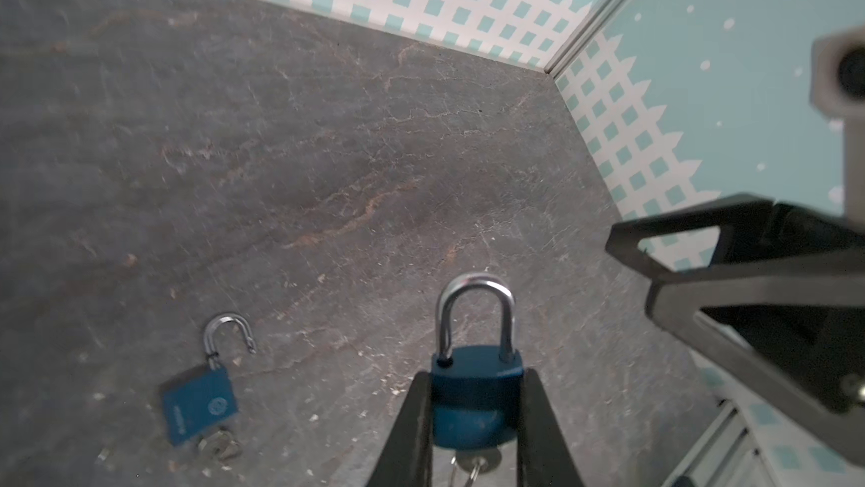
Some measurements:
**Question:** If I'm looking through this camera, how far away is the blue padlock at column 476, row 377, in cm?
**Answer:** Approximately 8.4 cm.

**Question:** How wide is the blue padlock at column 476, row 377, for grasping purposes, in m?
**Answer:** I'd say 0.025 m.

